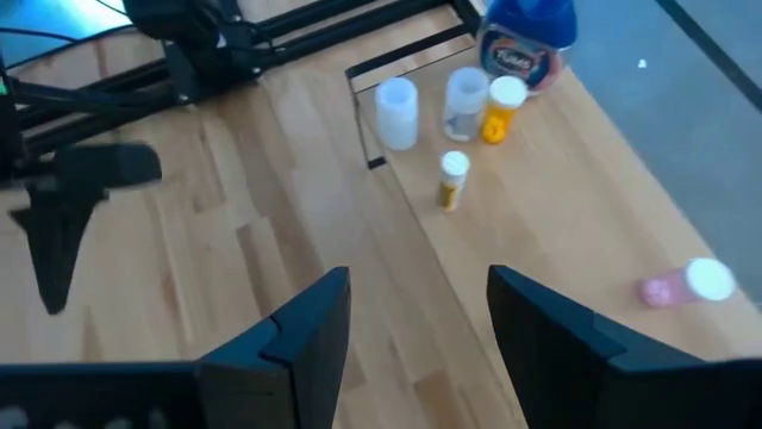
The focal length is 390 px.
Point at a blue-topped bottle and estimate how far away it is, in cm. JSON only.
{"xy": [528, 31], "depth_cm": 28.9}
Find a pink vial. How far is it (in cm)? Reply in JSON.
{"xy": [699, 281], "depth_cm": 23.1}
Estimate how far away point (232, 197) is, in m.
0.503
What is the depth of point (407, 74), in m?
0.373
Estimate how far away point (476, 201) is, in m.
0.324
